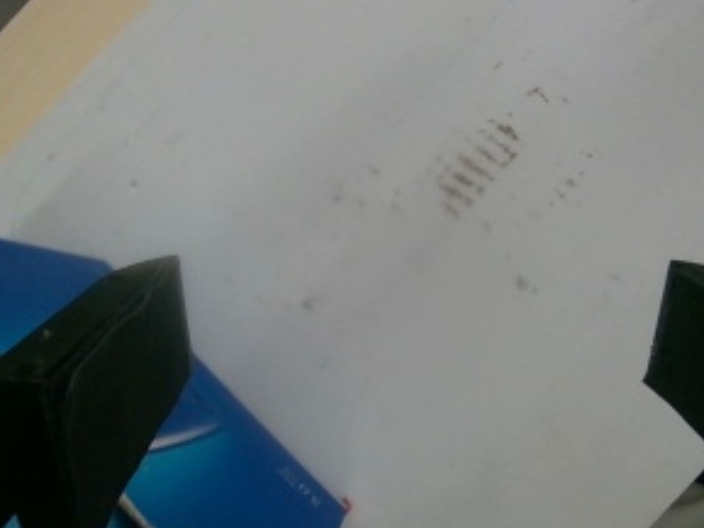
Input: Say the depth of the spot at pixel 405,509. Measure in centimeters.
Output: 34.1 cm
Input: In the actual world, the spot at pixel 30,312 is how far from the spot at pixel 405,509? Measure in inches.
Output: 9.8 in
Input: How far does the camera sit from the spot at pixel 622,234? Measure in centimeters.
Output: 34.0 cm
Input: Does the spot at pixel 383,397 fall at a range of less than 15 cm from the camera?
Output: no
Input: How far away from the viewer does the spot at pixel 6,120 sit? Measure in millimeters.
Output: 397 mm
